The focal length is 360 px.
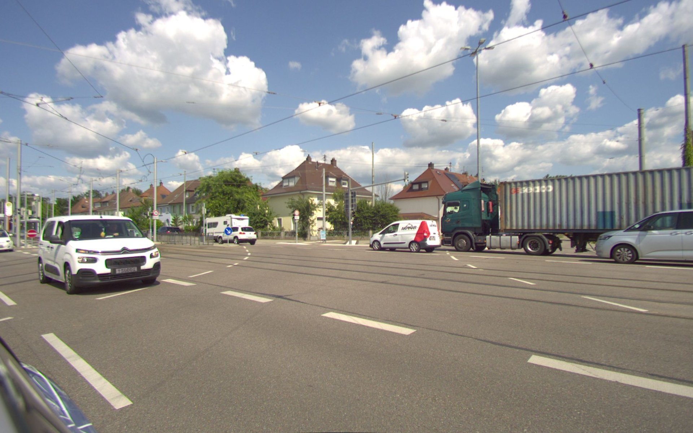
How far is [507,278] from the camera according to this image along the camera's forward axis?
32.8 ft

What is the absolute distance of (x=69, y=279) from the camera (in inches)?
315

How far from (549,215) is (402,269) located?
941cm

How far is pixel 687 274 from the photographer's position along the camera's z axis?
1003cm

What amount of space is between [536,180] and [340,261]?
10.4 metres

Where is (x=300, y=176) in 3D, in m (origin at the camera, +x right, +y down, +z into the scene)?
(-5.75, -5.24, 50.27)

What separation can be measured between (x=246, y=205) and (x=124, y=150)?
3290 centimetres

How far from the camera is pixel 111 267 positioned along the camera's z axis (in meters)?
8.46

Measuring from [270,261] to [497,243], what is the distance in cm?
1171

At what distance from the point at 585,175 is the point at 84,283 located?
1899cm

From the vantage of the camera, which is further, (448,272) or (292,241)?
(292,241)

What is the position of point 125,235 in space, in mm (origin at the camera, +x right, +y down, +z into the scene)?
(-5839, 534, 9739)

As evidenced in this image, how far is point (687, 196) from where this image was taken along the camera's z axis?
14.0m

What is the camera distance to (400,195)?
5915 centimetres

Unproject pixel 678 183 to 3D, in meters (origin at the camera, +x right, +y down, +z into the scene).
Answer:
(13.29, -1.21, 14.20)

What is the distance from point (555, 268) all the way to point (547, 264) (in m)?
1.18

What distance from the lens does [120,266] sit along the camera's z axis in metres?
8.64

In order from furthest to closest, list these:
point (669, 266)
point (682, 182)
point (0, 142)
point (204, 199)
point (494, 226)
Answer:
1. point (204, 199)
2. point (0, 142)
3. point (494, 226)
4. point (682, 182)
5. point (669, 266)

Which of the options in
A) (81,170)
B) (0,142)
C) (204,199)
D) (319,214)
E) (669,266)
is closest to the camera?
(669,266)

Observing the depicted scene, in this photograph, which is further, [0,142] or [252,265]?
[0,142]

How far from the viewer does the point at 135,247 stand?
29.2 feet

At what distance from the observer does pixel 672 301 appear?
6719 millimetres

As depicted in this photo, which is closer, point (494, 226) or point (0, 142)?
point (494, 226)
